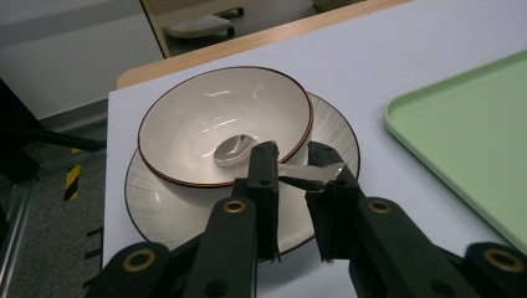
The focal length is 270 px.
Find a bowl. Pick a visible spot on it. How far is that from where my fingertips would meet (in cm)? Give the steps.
Where the fingertips would meet: at (286, 166), depth ≈ 11.4 cm
Bowl: at (247, 101), depth ≈ 21.4 cm
Ahead = object depth - fingertip depth = 21.4 - 11.4 = 10.0 cm
Right of the fingertips ≈ -2.2 cm
Down from the fingertips ≈ -4.5 cm
Total distance = √(ahead² + right² + down²) = √(10.0² + (-2.2)² + (-4.5)²) = 11.2 cm
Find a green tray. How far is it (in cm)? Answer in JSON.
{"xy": [456, 121], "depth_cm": 24.3}
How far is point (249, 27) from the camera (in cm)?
177.4
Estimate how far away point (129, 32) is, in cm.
115.2
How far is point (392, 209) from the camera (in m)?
0.071
